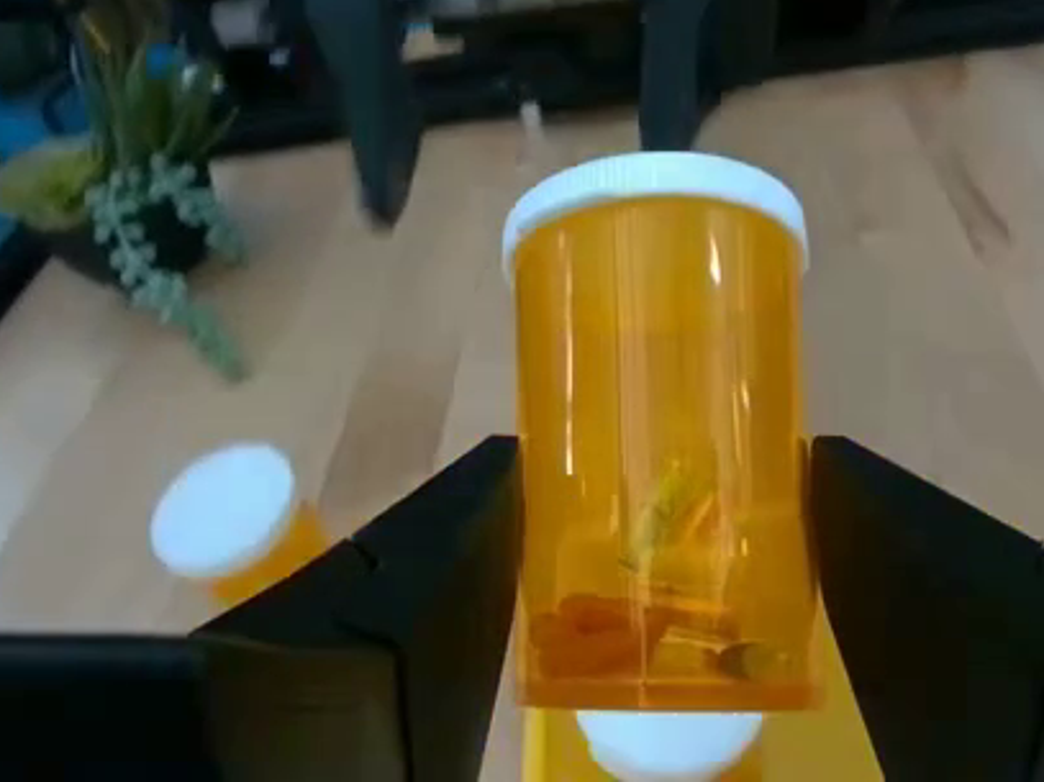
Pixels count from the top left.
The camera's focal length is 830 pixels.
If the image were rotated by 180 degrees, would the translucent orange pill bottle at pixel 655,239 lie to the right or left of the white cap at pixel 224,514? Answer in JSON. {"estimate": "left"}
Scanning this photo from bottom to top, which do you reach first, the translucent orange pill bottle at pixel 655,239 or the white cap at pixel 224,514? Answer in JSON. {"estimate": "the white cap"}
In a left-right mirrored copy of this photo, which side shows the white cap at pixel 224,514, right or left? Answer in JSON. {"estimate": "right"}
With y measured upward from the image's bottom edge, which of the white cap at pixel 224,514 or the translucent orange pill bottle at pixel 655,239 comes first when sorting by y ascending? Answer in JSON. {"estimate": "the white cap"}
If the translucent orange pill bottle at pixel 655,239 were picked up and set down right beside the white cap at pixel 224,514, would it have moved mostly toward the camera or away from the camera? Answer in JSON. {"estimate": "away from the camera"}
